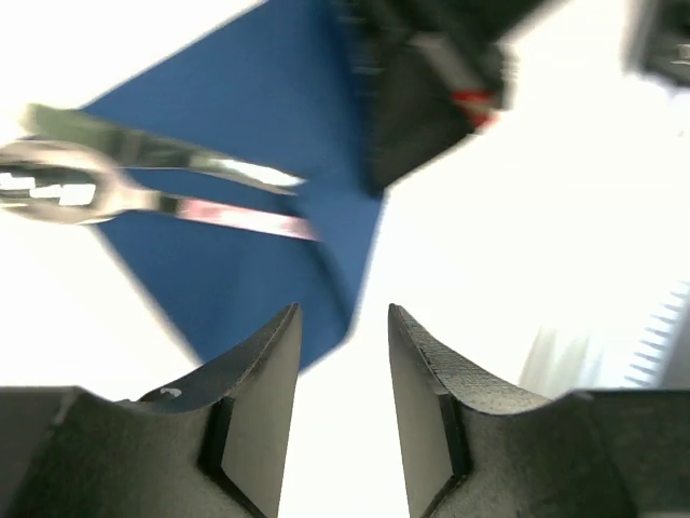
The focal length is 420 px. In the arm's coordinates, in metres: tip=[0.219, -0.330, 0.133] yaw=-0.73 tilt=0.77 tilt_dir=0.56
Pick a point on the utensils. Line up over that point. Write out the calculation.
Utensils: at (170, 204)
Spot straight below the gripper: (282, 271)
Offset right in the image ≈ -0.064 m
Offset up in the image ≈ 0.042 m
Image right, in the arm's axes = (cos(yaw), sin(yaw)) = (cos(-0.73), sin(-0.73)) = (0.745, -0.667)
Image up, in the arm's axes = (-sin(yaw), cos(yaw)) = (0.667, 0.745)
Move = offset right × image right + offset up × image up = -0.064 × (0.745, -0.667) + 0.042 × (0.667, 0.745) = (-0.020, 0.074) m
Target = tip + move = (0.219, -0.330) + (-0.020, 0.074) = (0.199, -0.256) m
Length of the move = √((-0.020)² + 0.074²) = 0.077 m
Lined up to begin with (within 0.02 m)? 0.077 ≥ 0.02, so no
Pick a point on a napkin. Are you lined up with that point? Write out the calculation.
Napkin: at (260, 130)
Spot straight below the gripper: (282, 271)
Offset right in the image ≈ -0.012 m
Offset up in the image ≈ 0.086 m
Image right, in the arm's axes = (cos(yaw), sin(yaw)) = (cos(-0.73), sin(-0.73)) = (0.745, -0.667)
Image up, in the arm's axes = (-sin(yaw), cos(yaw)) = (0.667, 0.745)
Move = offset right × image right + offset up × image up = -0.012 × (0.745, -0.667) + 0.086 × (0.667, 0.745) = (0.048, 0.072) m
Target = tip + move = (0.219, -0.330) + (0.048, 0.072) = (0.267, -0.258) m
Length of the move = √(0.048² + 0.072²) = 0.087 m
Lined up (within 0.02 m)? 0.087 ≥ 0.02, so no
